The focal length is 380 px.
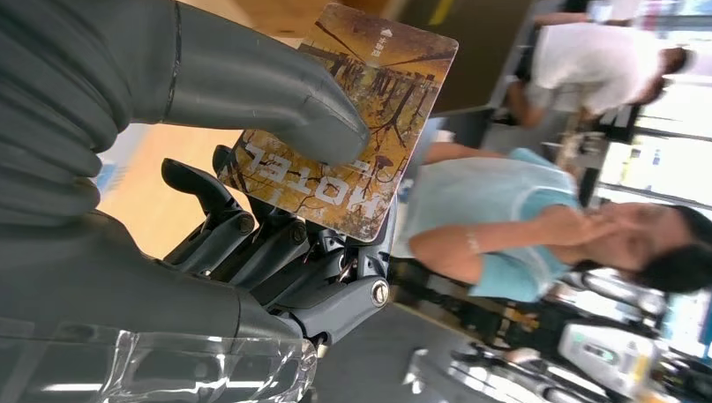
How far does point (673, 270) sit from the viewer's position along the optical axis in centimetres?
68.6

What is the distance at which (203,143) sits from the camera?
35.9 cm

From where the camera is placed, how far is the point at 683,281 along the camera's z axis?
26.94 inches

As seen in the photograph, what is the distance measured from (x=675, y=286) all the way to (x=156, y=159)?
873mm

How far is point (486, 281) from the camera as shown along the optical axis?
33.00 inches

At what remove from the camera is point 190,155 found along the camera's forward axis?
35.0cm

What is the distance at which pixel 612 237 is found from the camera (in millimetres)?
746

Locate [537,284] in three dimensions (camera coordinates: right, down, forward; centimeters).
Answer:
(40.7, 18.6, 84.2)

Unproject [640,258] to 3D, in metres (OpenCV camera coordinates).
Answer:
(0.544, 0.110, 0.716)

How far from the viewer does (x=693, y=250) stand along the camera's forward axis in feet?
2.185

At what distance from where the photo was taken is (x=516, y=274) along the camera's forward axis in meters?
0.835

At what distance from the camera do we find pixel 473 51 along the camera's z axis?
37.4cm

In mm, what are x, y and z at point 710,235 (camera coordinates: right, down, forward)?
(630, 61, 665)
